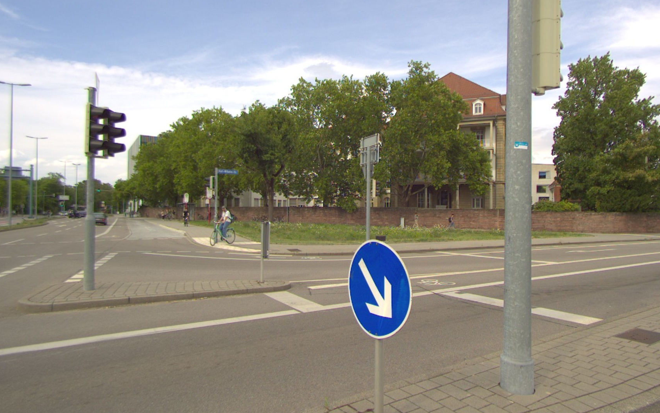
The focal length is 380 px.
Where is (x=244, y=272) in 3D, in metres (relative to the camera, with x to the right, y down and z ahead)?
(-2.14, 1.61, 9.78)

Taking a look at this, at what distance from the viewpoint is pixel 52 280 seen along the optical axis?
7.42m

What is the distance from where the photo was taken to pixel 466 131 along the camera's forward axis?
161ft

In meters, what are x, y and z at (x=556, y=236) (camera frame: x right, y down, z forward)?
(16.01, 2.06, 26.27)

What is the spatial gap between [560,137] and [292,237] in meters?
52.6

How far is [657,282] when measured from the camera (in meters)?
8.13

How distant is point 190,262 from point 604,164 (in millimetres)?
49512

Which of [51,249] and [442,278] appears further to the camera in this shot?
[51,249]

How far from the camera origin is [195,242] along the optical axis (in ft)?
56.5

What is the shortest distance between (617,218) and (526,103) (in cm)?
5015

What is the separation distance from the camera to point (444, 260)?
42.5ft

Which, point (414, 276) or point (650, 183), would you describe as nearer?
point (414, 276)

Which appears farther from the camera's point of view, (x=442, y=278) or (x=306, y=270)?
(x=306, y=270)

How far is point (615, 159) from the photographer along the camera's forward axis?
43227mm

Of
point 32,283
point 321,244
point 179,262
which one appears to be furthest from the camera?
point 321,244

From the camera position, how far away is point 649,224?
44198mm

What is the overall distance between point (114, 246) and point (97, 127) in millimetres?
9724

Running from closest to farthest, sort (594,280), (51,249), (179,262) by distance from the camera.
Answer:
(594,280)
(179,262)
(51,249)

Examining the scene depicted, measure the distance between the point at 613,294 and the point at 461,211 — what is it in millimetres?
37871

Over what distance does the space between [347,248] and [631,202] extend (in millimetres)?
40879

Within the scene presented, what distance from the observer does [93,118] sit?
271 inches

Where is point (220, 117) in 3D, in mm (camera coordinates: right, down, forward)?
(-15221, -11903, 54444)

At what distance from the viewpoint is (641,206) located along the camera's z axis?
4499 centimetres
